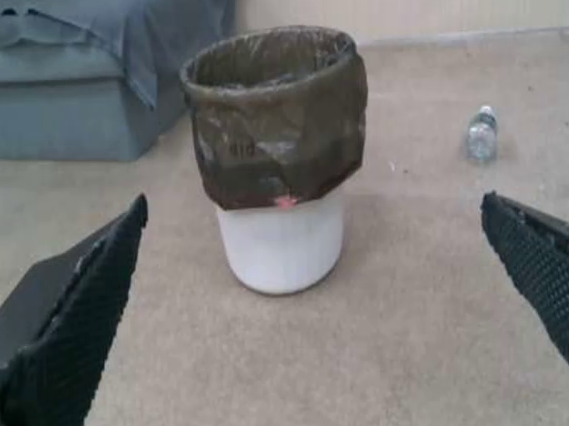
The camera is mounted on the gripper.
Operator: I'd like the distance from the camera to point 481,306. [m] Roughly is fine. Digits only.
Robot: 0.56
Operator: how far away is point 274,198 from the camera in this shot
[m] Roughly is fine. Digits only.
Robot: 0.49
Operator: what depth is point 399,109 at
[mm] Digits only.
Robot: 1074
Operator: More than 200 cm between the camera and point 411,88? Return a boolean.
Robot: False
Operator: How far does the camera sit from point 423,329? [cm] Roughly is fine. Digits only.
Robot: 54
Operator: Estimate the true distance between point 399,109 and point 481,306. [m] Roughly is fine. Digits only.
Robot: 0.60
